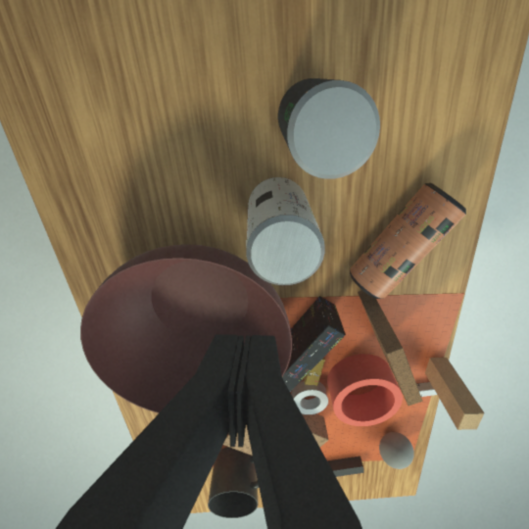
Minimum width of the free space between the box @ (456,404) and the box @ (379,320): 8.4 cm
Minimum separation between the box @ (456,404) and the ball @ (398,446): 12.4 cm
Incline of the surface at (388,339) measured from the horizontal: 90 deg
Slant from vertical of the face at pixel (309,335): 0 deg
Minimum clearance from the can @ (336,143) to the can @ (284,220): 3.4 cm
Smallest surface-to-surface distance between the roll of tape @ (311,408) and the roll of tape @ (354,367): 0.5 cm
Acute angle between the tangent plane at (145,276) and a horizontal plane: 39 deg
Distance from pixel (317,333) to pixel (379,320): 7.2 cm
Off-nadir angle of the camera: 29 deg
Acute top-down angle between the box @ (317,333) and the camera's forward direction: 36 deg
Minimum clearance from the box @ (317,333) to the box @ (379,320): 3.3 cm
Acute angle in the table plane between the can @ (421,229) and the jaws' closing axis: 56 deg
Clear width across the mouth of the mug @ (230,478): 7.7 cm
